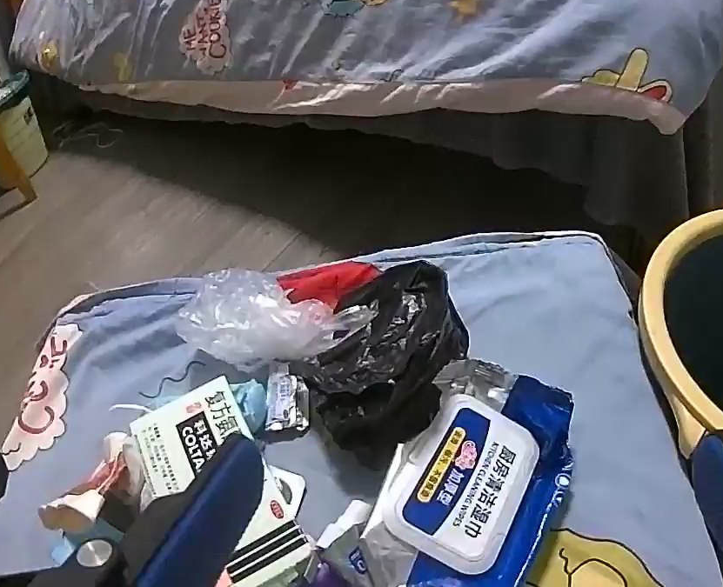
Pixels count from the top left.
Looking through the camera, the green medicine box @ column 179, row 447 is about 11.3 inches away.
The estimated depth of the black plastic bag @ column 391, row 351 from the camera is 12.0 inches.
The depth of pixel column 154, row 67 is 38.8 inches.
